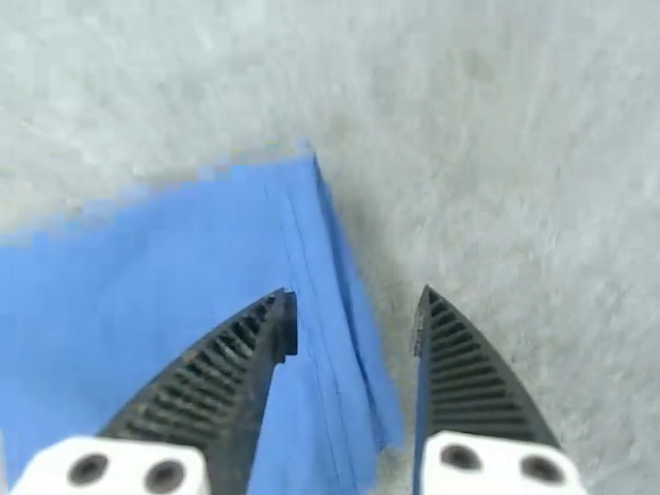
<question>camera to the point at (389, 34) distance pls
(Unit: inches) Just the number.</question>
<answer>9.1</answer>
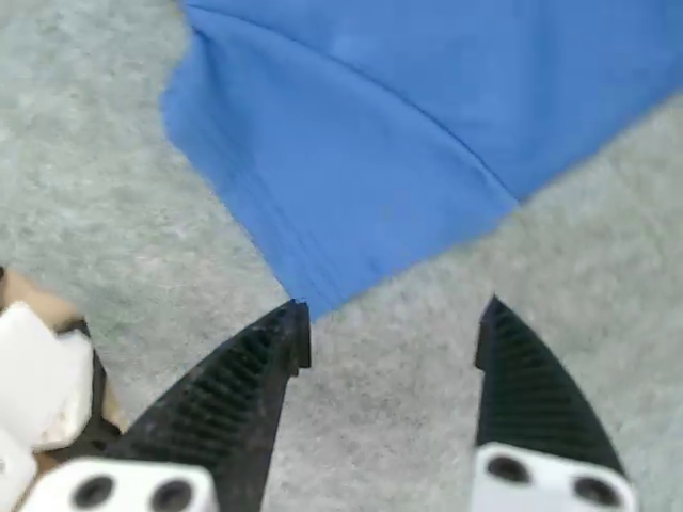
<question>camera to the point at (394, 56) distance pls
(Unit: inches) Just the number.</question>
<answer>6.9</answer>
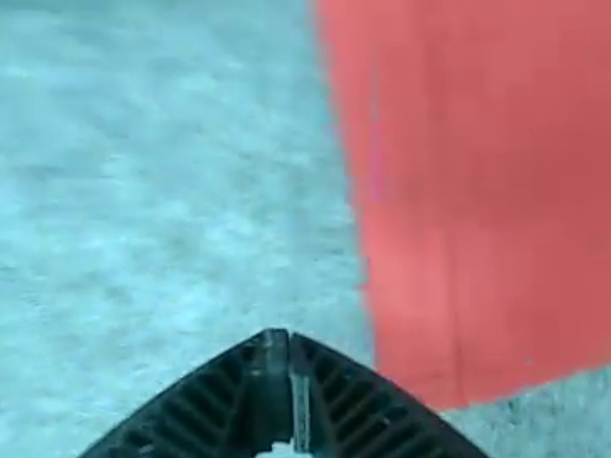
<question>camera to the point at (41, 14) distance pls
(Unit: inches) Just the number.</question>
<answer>5.7</answer>
